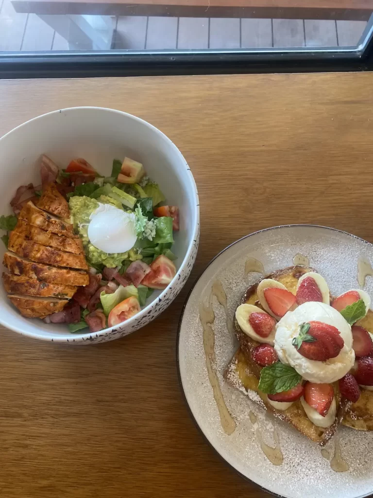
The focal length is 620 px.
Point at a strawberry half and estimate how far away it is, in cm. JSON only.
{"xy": [318, 341], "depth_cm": 48.0}
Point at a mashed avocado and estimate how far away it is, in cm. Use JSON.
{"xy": [82, 229], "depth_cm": 53.4}
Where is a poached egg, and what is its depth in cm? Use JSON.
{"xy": [111, 229], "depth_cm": 52.7}
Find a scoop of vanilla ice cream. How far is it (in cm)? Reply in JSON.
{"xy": [307, 364], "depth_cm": 48.7}
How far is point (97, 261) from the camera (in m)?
0.53
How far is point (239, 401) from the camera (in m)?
0.51
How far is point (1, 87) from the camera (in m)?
0.62
